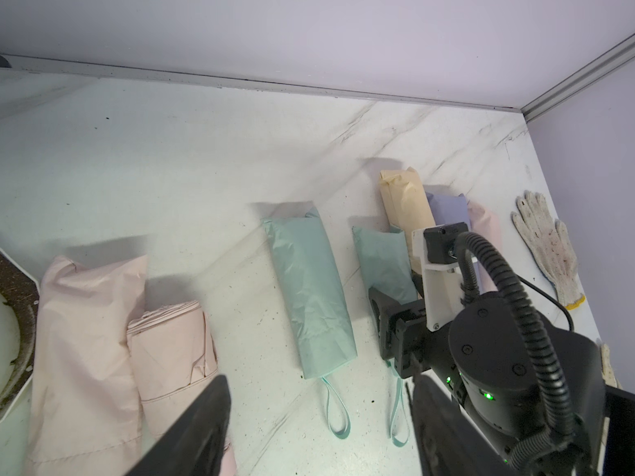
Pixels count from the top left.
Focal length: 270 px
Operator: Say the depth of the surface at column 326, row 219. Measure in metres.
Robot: About 0.378 metres.
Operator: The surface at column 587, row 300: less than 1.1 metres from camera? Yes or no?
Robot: Yes
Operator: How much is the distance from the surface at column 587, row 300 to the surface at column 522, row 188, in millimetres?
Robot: Best guess: 285 millimetres.
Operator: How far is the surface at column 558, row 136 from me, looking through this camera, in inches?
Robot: 23.7 inches.
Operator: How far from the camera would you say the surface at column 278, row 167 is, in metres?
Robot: Depth: 0.370 metres.
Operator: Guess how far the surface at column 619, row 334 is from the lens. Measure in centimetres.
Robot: Approximately 55.3 centimetres.
